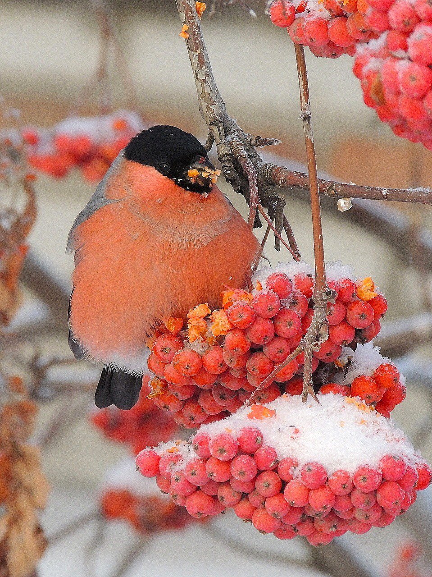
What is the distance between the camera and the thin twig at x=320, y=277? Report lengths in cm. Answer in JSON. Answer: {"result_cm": 44.8}
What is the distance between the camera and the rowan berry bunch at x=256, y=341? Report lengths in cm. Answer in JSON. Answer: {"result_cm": 47.5}
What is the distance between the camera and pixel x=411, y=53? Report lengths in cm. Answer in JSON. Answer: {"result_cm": 40.1}
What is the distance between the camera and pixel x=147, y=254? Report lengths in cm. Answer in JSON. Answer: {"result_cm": 55.7}
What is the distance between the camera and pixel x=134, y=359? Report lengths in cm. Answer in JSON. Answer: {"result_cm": 59.1}
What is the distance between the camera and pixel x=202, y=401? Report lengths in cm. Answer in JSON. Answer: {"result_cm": 51.2}
